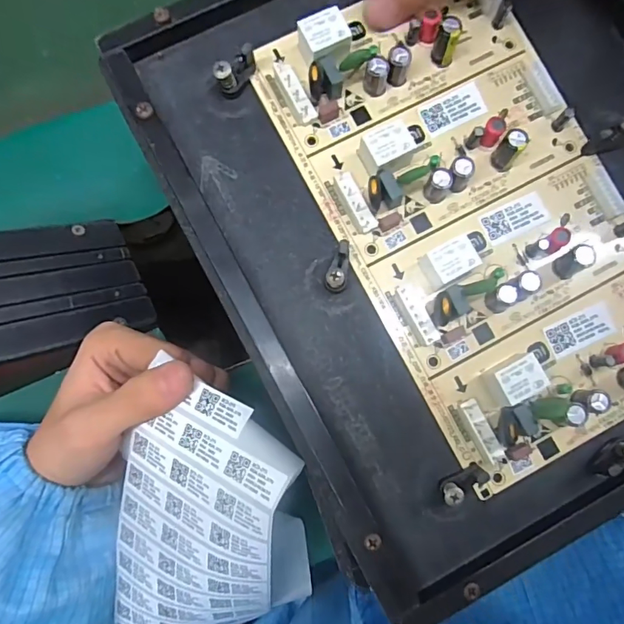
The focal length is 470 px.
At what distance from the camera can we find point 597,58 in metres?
0.221

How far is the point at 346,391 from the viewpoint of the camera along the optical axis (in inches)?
7.79

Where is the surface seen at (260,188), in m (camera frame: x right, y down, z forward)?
(-0.022, -0.054, 0.213)

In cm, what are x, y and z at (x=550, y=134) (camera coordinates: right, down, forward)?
(11.0, -8.1, 21.3)

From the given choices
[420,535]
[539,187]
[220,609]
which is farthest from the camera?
[220,609]

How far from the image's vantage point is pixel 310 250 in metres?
0.208

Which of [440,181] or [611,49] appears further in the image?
[611,49]

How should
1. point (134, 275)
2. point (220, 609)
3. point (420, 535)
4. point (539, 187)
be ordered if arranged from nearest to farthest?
point (420, 535) < point (539, 187) < point (220, 609) < point (134, 275)

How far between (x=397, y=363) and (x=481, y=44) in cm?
15.4

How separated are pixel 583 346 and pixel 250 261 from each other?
0.151 m

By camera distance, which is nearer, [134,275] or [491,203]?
[491,203]

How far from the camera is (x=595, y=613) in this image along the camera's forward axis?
0.725 ft

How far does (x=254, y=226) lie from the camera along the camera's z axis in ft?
0.690

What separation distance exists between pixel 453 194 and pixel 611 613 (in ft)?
0.732

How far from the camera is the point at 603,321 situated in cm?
19.7

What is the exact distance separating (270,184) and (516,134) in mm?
107

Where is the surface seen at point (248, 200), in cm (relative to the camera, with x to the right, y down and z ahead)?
(-2.7, -4.9, 21.2)

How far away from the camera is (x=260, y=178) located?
21.4 centimetres

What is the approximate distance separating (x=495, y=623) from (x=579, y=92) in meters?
0.275

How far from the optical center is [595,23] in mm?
222

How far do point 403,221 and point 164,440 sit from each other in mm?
154

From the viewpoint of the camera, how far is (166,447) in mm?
226

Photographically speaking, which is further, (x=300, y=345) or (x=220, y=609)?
(x=220, y=609)
